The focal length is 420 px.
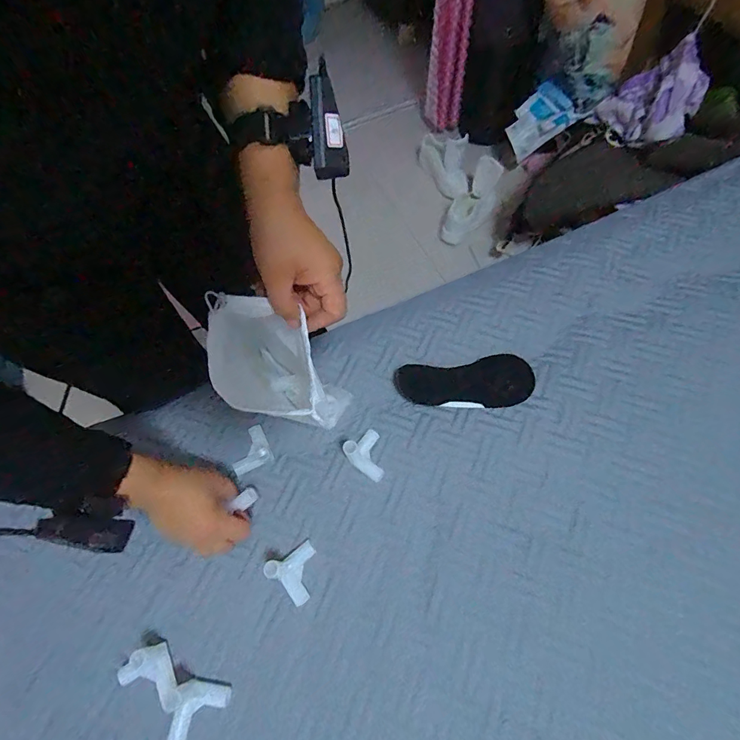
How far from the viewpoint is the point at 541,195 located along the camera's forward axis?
1.428 m

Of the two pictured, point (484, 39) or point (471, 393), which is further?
point (484, 39)

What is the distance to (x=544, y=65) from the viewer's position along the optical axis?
1343 mm

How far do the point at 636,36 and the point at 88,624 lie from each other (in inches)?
68.52

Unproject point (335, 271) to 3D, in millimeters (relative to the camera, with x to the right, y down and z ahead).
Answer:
(-31, -87, 367)

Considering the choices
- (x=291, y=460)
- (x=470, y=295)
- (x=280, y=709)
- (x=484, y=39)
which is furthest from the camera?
(x=484, y=39)

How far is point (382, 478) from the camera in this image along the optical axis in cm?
55.6

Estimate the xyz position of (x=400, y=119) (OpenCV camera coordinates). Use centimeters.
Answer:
(11.6, -95.9, 160.6)

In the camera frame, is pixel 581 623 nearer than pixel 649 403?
Yes

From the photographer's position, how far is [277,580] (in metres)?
0.500

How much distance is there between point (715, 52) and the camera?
0.989 meters

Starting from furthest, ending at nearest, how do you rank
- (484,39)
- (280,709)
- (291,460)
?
(484,39) → (291,460) → (280,709)

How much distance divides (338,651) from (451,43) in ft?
5.667

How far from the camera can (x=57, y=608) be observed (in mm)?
504

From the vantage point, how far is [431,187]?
1.537 m

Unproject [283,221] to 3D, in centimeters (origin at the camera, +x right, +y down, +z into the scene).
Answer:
(-7.3, -12.5, 35.2)

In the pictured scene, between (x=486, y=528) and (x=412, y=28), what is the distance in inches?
66.07

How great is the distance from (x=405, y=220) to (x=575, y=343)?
104.0 centimetres

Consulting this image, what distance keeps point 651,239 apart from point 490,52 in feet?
3.625

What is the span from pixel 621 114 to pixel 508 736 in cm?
132.5

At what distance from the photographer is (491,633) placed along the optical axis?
0.472m

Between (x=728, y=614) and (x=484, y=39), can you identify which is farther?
(x=484, y=39)

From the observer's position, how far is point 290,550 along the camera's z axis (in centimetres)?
51.9
